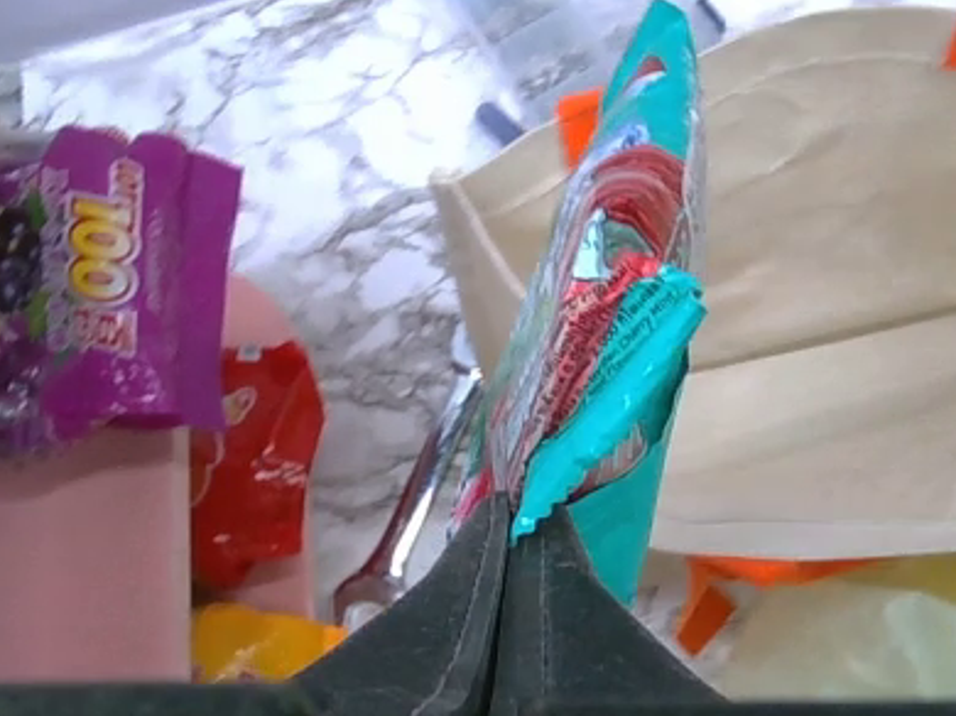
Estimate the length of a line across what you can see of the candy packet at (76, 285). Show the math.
Actual size ~ 12.6 cm
Endpoints: (65, 442), (88, 132)
Size in the image = sqrt((88 - 65)**2 + (442 - 132)**2) = 311 px
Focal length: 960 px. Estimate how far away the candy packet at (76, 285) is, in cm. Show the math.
Depth = focal length * actual size / size in the image = 960 * 12.6 / 311 = 38.9 cm
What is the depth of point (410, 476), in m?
0.607
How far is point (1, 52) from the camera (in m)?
0.735
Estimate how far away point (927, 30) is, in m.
0.407
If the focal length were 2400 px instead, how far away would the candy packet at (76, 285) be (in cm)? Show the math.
Depth = focal length * actual size / size in the image = 2400 * 12.6 / 311 = 97.2 cm
